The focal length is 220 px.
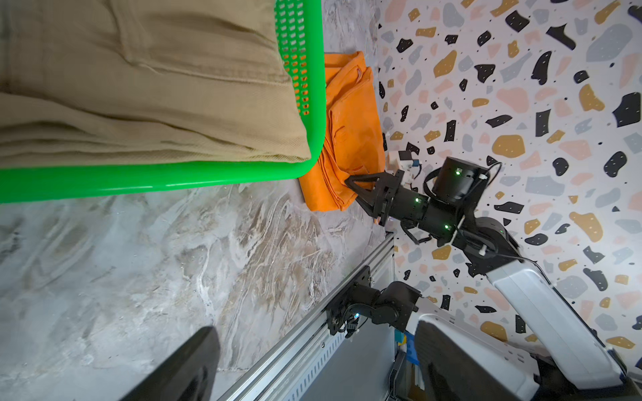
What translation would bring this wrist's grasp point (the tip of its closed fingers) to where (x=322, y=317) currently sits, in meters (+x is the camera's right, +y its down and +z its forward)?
(0.010, 0.170, 0.373)

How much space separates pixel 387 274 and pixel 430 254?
0.496ft

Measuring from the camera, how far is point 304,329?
1.400ft

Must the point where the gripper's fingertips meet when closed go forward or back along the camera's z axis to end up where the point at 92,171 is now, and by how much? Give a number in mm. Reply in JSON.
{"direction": "forward", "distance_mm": 29}

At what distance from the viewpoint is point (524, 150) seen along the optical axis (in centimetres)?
54.2

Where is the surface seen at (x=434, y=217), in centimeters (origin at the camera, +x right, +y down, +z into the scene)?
(19.9, 1.9, 38.1)

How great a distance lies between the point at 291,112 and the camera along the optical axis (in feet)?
0.687

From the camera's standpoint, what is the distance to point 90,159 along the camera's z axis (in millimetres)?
120

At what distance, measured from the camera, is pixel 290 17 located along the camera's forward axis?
269mm

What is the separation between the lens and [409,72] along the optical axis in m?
0.649

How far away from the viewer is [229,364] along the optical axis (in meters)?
0.305

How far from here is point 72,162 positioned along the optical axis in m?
0.115

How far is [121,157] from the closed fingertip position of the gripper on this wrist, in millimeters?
143

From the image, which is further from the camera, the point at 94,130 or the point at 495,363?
the point at 495,363

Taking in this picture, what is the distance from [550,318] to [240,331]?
0.443 m

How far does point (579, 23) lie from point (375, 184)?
52.8 cm

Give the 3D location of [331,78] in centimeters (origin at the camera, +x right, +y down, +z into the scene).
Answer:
(2.8, -23.3, 44.0)

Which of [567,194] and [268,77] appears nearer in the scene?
[268,77]

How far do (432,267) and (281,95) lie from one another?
727 millimetres

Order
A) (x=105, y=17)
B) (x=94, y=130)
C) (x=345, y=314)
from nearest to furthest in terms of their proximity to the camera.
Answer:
1. (x=94, y=130)
2. (x=105, y=17)
3. (x=345, y=314)

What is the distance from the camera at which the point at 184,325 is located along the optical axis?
25.6 cm

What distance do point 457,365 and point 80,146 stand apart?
0.612ft

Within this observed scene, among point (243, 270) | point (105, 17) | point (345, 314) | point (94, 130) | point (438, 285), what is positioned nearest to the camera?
point (94, 130)

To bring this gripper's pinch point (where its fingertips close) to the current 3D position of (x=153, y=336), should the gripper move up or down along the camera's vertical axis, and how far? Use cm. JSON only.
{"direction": "down", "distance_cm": 7.7}

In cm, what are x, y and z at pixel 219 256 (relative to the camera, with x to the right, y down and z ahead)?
(-12.5, 6.1, 28.6)

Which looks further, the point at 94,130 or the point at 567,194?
the point at 567,194

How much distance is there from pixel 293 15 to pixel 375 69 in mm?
421
